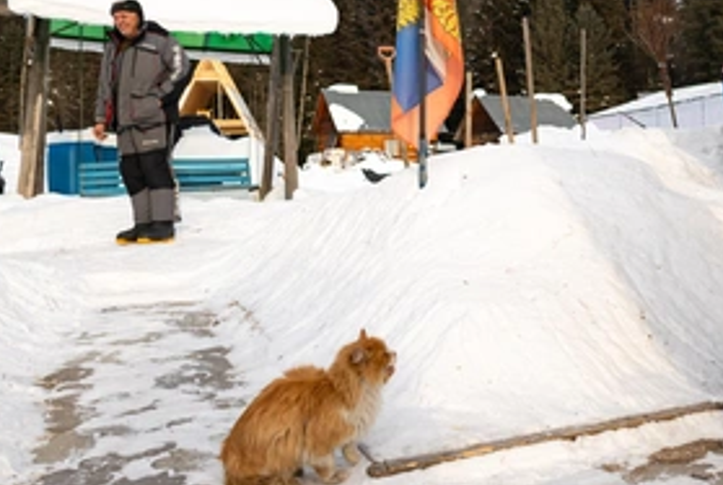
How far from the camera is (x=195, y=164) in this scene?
12525 mm

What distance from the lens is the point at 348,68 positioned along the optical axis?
148ft

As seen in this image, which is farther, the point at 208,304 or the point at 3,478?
the point at 208,304

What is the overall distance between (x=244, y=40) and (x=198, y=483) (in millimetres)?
9731

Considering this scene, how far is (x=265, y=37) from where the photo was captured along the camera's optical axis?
441 inches

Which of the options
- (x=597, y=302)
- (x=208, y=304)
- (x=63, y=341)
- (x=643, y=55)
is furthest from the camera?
(x=643, y=55)

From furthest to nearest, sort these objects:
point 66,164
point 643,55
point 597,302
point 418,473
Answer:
point 643,55
point 66,164
point 597,302
point 418,473

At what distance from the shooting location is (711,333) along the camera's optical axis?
10.6 feet

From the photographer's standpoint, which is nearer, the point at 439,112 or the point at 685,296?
the point at 685,296

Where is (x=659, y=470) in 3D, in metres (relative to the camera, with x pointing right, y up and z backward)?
(0.85, -0.64, -2.17)

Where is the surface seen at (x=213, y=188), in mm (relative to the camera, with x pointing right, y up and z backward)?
(-2144, 901, -12416)

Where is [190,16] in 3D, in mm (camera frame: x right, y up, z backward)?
(-2115, 2900, -10091)

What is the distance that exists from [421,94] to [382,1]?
44836mm

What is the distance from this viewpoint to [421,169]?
173 inches

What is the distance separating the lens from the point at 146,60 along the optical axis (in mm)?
7028

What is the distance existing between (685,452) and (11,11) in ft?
31.2

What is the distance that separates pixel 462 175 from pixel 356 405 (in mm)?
2008

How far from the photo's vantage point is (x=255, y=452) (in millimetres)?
2249

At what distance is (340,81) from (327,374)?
144 ft

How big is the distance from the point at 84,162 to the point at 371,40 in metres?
35.3

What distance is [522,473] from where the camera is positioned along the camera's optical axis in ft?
7.39

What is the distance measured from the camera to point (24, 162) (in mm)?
10144
